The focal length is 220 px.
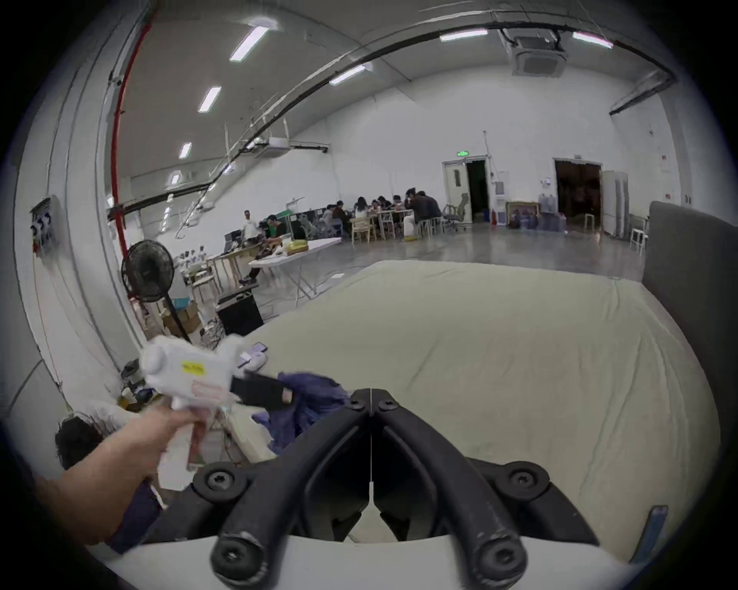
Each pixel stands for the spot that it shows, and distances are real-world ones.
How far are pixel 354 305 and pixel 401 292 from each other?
249 mm

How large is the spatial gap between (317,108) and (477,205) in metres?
6.814

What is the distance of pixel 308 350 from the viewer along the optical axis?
764 millimetres

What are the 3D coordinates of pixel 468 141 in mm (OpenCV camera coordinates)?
(2973, -4598, 5025)

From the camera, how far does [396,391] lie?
0.523m

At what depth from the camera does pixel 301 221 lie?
7066 millimetres

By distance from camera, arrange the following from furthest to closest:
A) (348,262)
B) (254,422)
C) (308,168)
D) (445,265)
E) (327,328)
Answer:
(308,168) → (348,262) → (445,265) → (327,328) → (254,422)

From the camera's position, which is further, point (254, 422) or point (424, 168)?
point (424, 168)

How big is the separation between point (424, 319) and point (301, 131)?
10902 millimetres

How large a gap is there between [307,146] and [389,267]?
825.8cm

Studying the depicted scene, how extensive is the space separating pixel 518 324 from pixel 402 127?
305.46 inches

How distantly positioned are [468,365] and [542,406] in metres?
0.237

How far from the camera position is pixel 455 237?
464.0cm

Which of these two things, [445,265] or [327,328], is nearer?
[327,328]

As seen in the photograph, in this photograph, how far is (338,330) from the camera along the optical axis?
0.856 meters

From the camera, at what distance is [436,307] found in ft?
2.894

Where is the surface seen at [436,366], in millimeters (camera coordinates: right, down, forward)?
(190, 201, 576)

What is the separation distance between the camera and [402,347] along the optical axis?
27.02 inches

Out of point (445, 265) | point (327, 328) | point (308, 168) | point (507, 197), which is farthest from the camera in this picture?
point (308, 168)

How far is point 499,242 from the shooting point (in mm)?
3806

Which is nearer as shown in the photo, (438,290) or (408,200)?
(438,290)

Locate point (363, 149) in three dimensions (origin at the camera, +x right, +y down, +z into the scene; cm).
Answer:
(-19.6, -543.3, 697.6)

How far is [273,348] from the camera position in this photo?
816 mm
